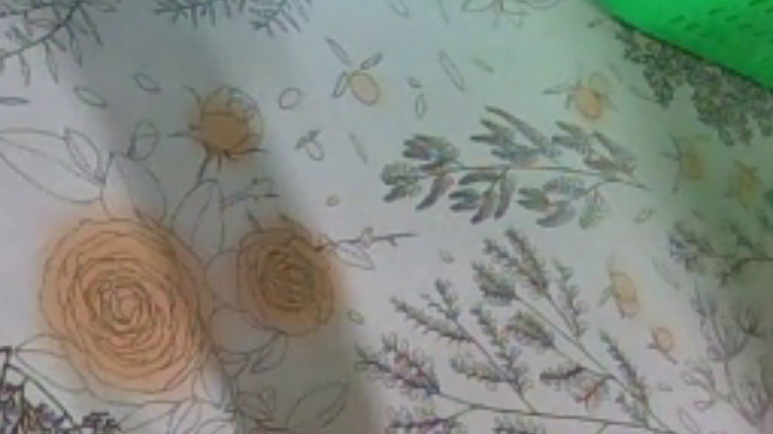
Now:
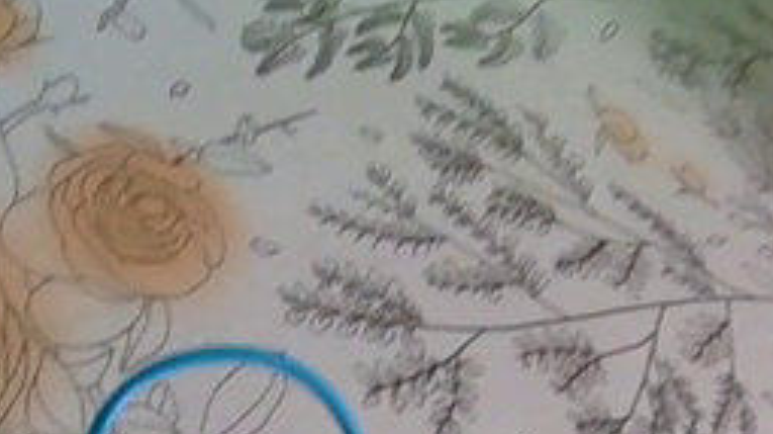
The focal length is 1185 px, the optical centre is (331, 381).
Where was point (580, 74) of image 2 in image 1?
[608, 244]
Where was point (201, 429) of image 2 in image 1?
[286, 420]
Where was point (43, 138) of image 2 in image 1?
[244, 216]
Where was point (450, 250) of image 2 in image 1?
[472, 348]
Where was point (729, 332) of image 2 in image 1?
out of view
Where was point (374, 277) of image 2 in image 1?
[417, 354]
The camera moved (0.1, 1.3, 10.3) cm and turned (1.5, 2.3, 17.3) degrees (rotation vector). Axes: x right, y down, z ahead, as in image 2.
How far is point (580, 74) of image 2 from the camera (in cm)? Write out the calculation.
Match in image 1: (608, 244)
Lens distortion: small
Corrected for the turn = (608, 244) rotated by (-1.5, -2.3, -17.3) degrees = (510, 208)
Parallax in y = 208 - 74 = 134 px
Pixels from centre = 208 - 381 = -173 px
Depth = (focal length * move down - pixels from centre * move ahead) / parallax = (1185 * 1.3 - (-173) * 10.3) / 134 = (1540.5 - (-1781.9)) / 134 = 3322.4 / 134 = 24.8 cm
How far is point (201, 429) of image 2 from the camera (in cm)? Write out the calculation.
Match in image 1: (286, 420)
Lens distortion: small
Corrected for the turn = (286, 420) rotated by (-1.5, -2.3, -17.3) degrees = (257, 470)
Parallax in x = 257 - 201 = 56 px
Pixels from centre = 257 - 331 = -74 px
Depth = (focal length * move right - pixels from centre * move ahead) / parallax = (1185 * 0.1 - (-74) * 10.3) / 56 = (118.5 - (-762.2)) / 56 = 880.7 / 56 = 15.7 cm
